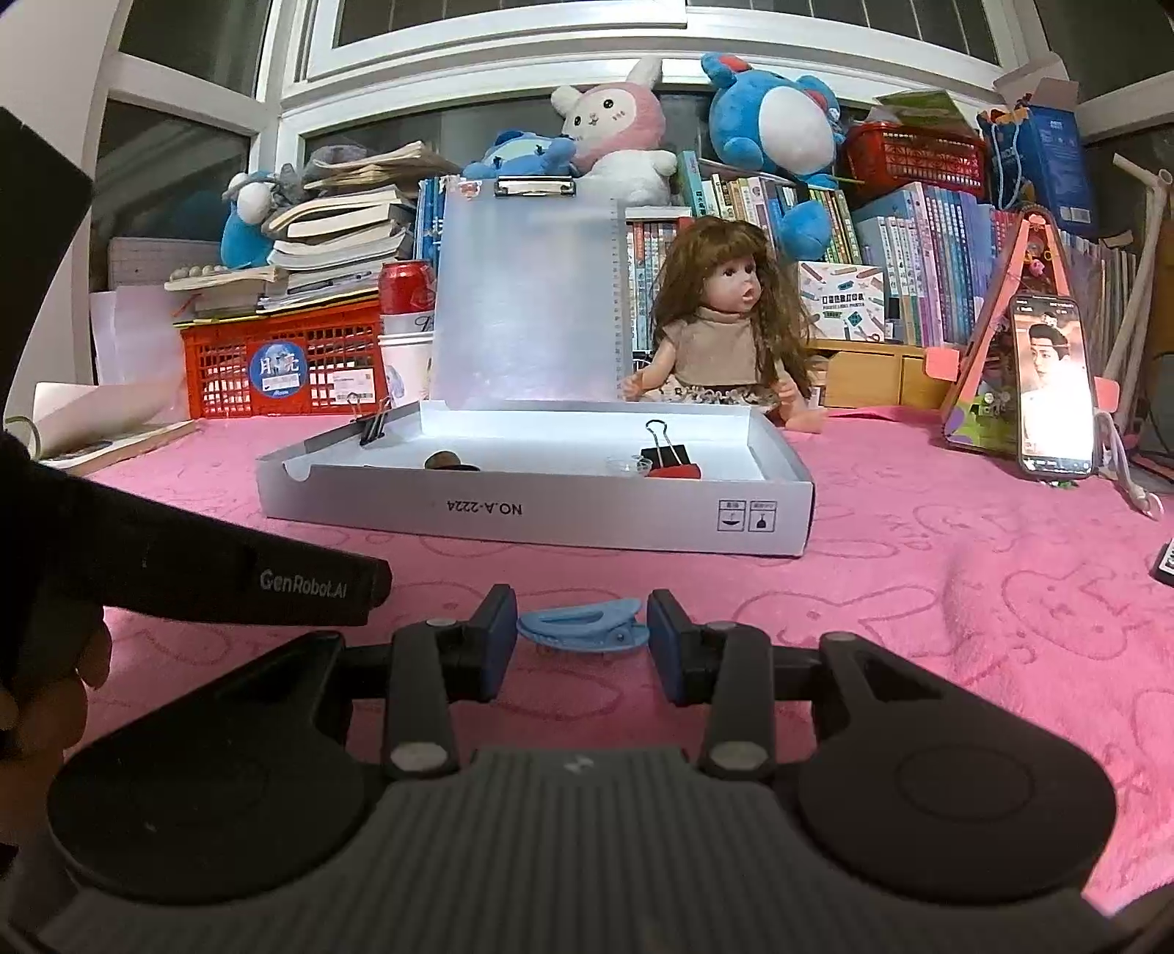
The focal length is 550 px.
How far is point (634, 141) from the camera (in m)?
0.660
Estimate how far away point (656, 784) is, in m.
0.052
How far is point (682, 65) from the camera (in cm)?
69.3
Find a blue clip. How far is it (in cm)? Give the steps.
Location: (601, 627)
Edge pixels: (580, 606), (586, 651)
Size in pixels = √((586 - 580)² + (651 - 606)²) = 45 px
Physical size ≈ 1.3 cm
Distance = focal length · physical size / size in pixels = 550 · 1.3 / 45 = 15.9 cm
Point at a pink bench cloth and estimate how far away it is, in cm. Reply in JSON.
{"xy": [1021, 591], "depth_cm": 18.7}
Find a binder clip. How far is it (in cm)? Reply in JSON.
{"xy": [670, 461], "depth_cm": 36.2}
